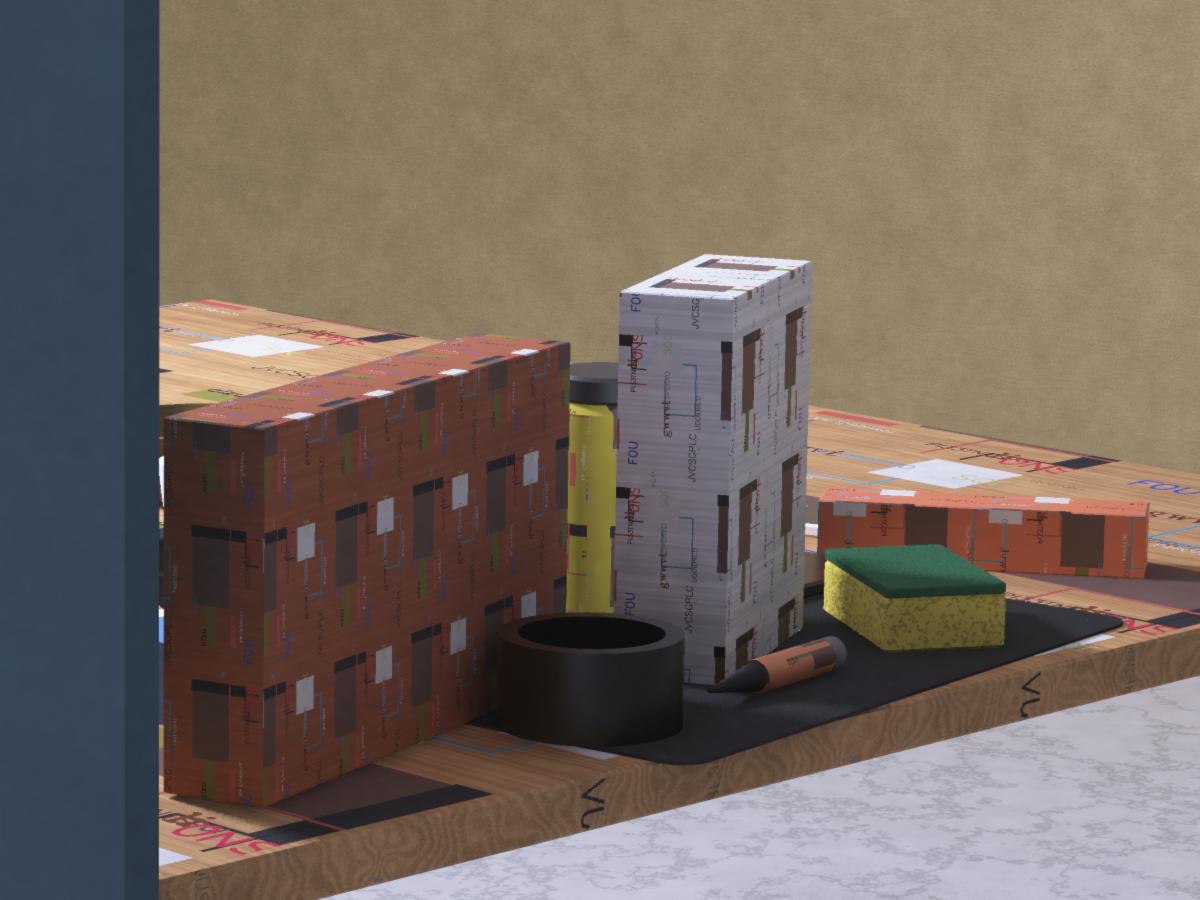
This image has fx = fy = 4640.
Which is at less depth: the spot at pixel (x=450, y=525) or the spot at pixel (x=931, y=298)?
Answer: spot at pixel (x=450, y=525)
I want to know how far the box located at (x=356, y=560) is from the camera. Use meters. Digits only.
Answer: 2.26
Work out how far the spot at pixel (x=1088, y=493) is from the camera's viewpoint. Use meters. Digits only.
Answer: 3.03
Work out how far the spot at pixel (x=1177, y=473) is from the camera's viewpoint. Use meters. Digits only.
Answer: 3.10
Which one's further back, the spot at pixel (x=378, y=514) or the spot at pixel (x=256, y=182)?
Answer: spot at pixel (x=256, y=182)
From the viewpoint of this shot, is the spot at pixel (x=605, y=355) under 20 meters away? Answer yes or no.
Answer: Yes.
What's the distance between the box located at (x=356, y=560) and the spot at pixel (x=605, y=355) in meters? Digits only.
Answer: 4.40
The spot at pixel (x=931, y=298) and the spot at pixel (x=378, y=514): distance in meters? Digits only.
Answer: 4.11
